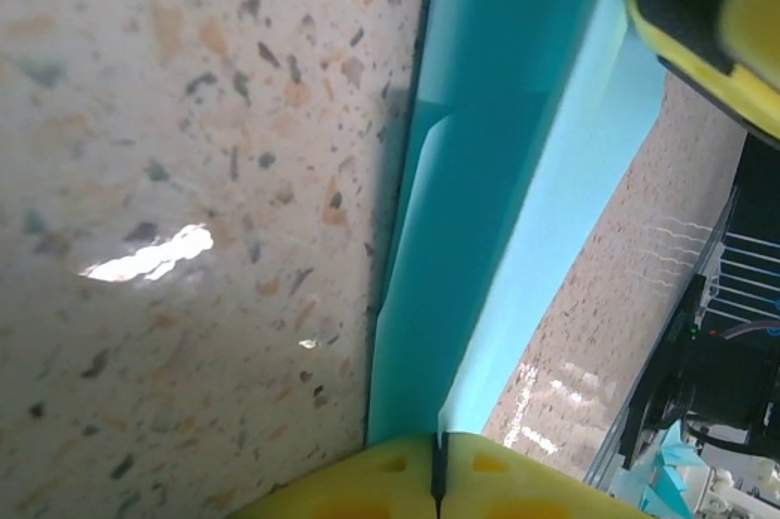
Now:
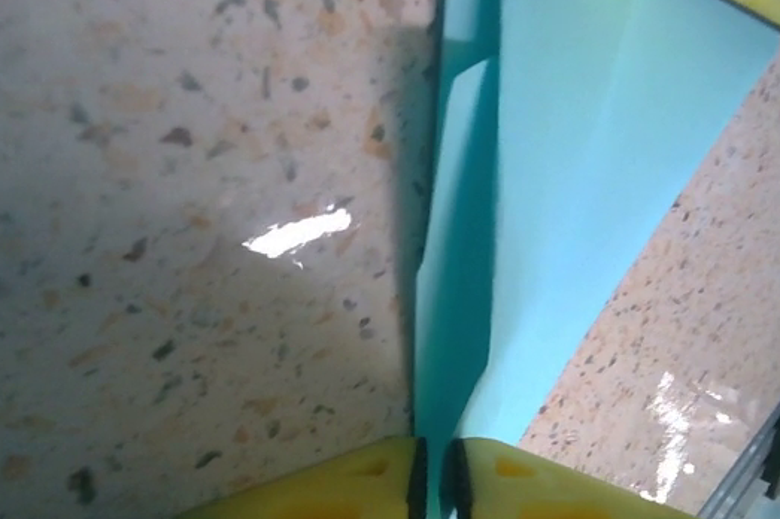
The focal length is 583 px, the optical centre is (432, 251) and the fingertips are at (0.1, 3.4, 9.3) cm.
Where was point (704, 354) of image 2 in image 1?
[584, 356]
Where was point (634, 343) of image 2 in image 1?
[534, 359]
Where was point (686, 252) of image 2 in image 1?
[575, 269]
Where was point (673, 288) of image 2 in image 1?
[564, 303]
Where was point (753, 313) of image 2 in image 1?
[619, 313]
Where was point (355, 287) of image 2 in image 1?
[311, 357]
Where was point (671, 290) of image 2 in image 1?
[563, 304]
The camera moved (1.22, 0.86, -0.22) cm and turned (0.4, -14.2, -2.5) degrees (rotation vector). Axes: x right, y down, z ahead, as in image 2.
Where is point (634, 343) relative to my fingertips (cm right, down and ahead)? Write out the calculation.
Match in image 1: (534, 359)
Lens distortion: small
Corrected for the turn = (534, 359) rotated by (-0.4, 14.2, 2.5) degrees = (688, 380)
Shift in x = 688 - 634 = 54 px
Pixels from centre = 688 - 432 = 256 px
Depth = (focal length × move right - pixels from centre × move ahead) / shift = (583 × 1.22 - 256 × (-0.22)) / 54 = (711.26 - (-56.32)) / 54 = 767.58 / 54 = 14.2 cm
Right of the camera = (x - centre x) × depth / focal length = (634 - 432) × 14.2 / 583 = 4.9 cm
Down from the camera = (y - centre y) × depth / focal length = (343 - 251) × 14.2 / 583 = 2.2 cm
From the fingertips = (right, down, depth) - fingertips = (4.9, 2.2, 14.2) - (0.1, 3.4, 9.3) = (4.8, -1.2, 4.9) cm
Between the fingers? no
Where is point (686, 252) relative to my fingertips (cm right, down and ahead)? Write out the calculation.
Match in image 1: (575, 269)
Lens distortion: small
Corrected for the turn = (575, 269) rotated by (-0.4, 14.2, 2.5) degrees = (741, 285)
Shift in x = 741 - 686 = 55 px
Pixels from centre = 741 - 432 = 309 px
Depth = (focal length × move right - pixels from centre × move ahead) / shift = (583 × 1.22 - 309 × (-0.22)) / 55 = (711.26 - (-67.98)) / 55 = 779.24 / 55 = 14.2 cm
Right of the camera = (x - centre x) × depth / focal length = (686 - 432) × 14.2 / 583 = 6.2 cm
Down from the camera = (y - centre y) × depth / focal length = (252 - 251) × 14.2 / 583 = 0.0 cm
From the fingertips = (right, down, depth) - fingertips = (6.2, 0.0, 14.2) - (0.1, 3.4, 9.3) = (6.1, -3.4, 4.9) cm
Between the fingers? no
